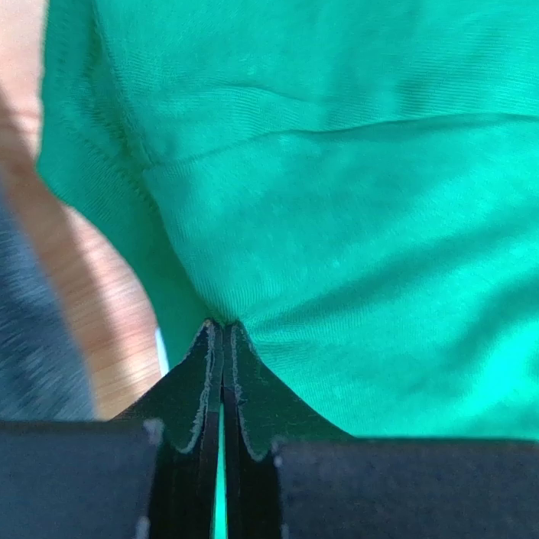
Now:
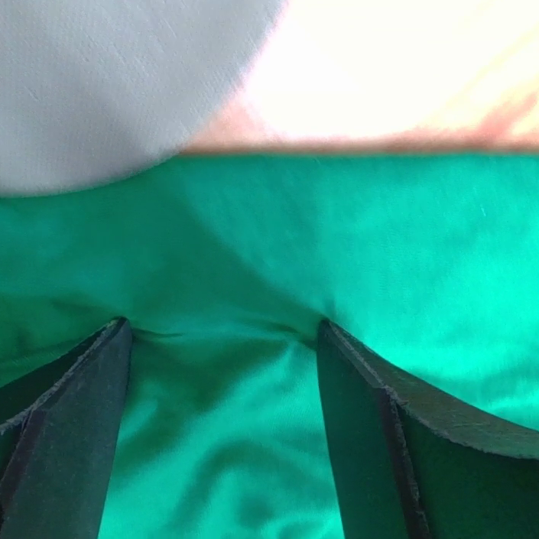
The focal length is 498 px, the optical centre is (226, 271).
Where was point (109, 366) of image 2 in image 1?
on the gripper
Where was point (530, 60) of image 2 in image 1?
out of view
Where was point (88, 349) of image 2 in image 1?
on the gripper
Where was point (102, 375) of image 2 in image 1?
on the gripper
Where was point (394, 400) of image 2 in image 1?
on the gripper
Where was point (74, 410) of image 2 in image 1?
on the gripper
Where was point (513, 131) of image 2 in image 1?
out of view
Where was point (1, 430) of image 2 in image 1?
on the gripper
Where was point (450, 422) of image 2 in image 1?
on the gripper
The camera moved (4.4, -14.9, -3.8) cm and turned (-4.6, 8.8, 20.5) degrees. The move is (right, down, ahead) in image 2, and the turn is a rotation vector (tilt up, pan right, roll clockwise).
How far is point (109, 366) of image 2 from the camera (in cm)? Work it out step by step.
Match in image 1: it moves with the camera, so can't triangulate
Depth ≈ 12.2 cm
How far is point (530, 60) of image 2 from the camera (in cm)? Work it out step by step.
Match in image 1: out of view, so can't triangulate
Depth ≈ 15.2 cm
